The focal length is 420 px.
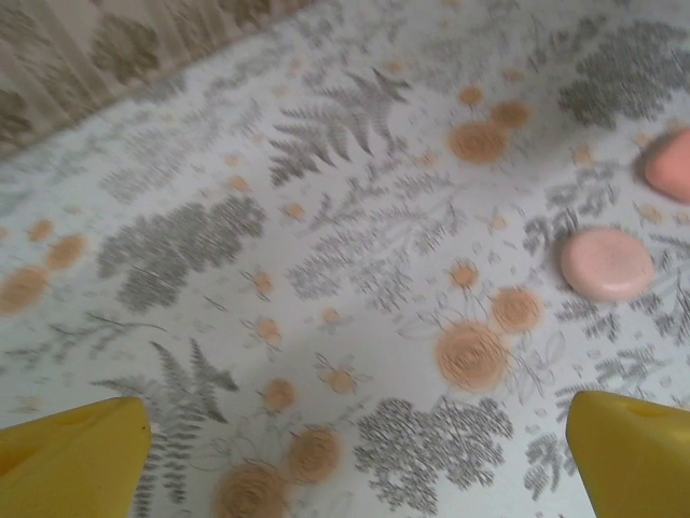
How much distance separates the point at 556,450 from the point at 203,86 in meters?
0.42

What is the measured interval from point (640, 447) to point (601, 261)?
20.4 centimetres

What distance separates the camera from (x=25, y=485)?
6.2cm

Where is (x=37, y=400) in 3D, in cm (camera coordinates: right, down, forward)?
(-20.0, 9.0, 26.6)

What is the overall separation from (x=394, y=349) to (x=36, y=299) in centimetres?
26.5

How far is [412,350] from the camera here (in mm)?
254

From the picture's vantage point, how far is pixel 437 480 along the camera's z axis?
218 millimetres

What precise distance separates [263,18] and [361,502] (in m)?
0.49

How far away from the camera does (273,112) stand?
1.245ft

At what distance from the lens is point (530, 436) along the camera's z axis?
0.731ft

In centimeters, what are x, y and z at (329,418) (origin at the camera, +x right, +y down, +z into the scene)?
(-1.1, 9.1, 24.0)

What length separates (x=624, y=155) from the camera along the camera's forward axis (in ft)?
1.01

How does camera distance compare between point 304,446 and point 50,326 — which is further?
point 50,326

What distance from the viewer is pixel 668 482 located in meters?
0.07

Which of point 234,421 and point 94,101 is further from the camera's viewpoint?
point 94,101

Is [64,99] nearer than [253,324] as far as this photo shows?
No

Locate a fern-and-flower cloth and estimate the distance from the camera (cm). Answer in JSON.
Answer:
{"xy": [325, 216], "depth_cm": 31.3}

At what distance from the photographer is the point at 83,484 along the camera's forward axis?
0.242 ft
